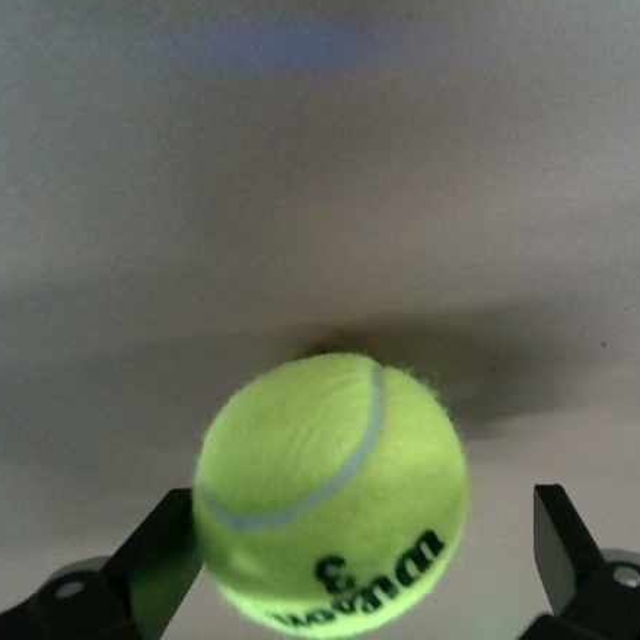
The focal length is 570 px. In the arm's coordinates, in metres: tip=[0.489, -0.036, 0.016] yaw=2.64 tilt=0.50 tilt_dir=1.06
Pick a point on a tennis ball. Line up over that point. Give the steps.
Tennis ball: at (330, 493)
Going straight down, the gripper lands at: (371, 432)
Gap right in the picture: about -0.004 m
Gap up in the picture: about 0.043 m (as if seen from straight overhead; perspective puts the point's pixel below the landing spot)
Picture right, in the arm's axes = (cos(yaw), sin(yaw)) = (cos(2.64), sin(2.64)) = (-0.877, 0.481)
Picture up, in the arm's axes = (-sin(yaw), cos(yaw)) = (-0.481, -0.877)
Move = gap right * picture right + gap up * picture up = -0.004 * (-0.877, 0.481) + 0.043 * (-0.481, -0.877) = (-0.017, -0.040) m
Target = tip + move = (0.489, -0.036) + (-0.017, -0.040) = (0.472, -0.076) m
Length of the move = sqrt((-0.017)^2 + (-0.040)^2) = 0.043 m
Lined up already (within 0.02 m)? 0.043 >= 0.02, so no
